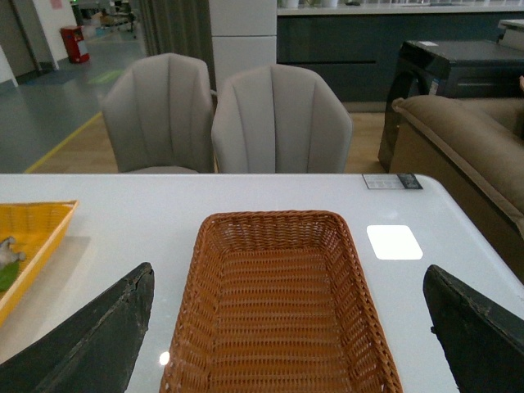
* **approach-axis distance from the jaw tips to the brown basket at (186, 328):** 18.4cm
* **the brown basket at (186, 328) L/R of the gripper:** left
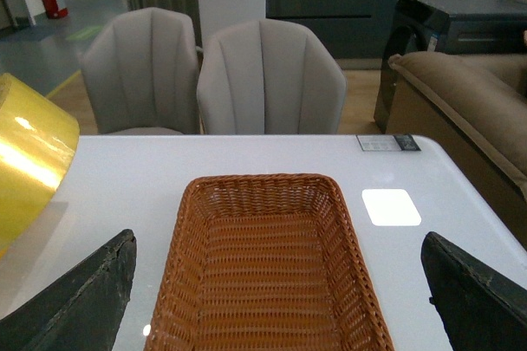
* **approach-axis distance from the jaw tips to the empty basket at (268, 290):** 23.6cm
